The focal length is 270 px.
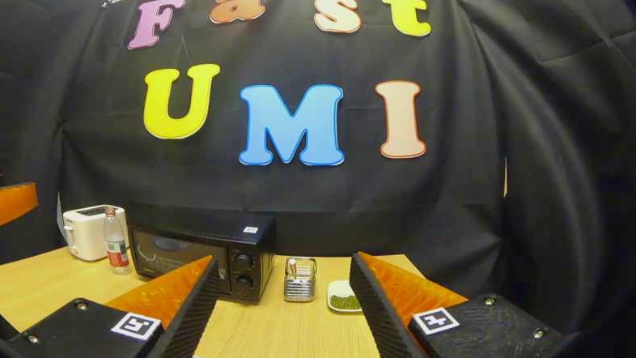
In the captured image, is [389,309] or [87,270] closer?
[389,309]

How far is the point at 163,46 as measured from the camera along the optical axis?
0.799 m

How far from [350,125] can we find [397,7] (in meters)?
0.667

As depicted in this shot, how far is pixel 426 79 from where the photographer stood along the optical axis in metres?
0.850

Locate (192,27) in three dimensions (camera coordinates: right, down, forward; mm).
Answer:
(-499, -702, 807)

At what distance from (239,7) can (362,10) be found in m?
0.517

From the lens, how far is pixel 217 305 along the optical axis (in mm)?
489

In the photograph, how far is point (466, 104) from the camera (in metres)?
0.832

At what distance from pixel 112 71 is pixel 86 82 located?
176mm

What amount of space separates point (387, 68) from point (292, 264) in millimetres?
794

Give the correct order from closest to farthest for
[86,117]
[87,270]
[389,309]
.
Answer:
[389,309]
[87,270]
[86,117]

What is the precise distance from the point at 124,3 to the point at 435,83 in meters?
1.609

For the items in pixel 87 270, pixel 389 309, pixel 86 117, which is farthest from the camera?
pixel 86 117

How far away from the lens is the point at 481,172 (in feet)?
2.728

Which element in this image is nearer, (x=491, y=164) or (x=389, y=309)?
(x=389, y=309)

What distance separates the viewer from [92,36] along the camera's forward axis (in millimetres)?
765

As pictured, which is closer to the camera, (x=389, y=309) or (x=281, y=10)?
(x=389, y=309)

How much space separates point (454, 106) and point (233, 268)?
919 mm

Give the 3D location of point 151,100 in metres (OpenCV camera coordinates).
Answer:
(-0.626, -0.327, 0.795)

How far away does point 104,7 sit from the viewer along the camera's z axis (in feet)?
2.505

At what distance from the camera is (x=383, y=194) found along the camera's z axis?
2.785 ft

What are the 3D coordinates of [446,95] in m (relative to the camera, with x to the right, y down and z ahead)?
(0.496, -0.332, 0.849)

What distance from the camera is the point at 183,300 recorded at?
9.3 centimetres
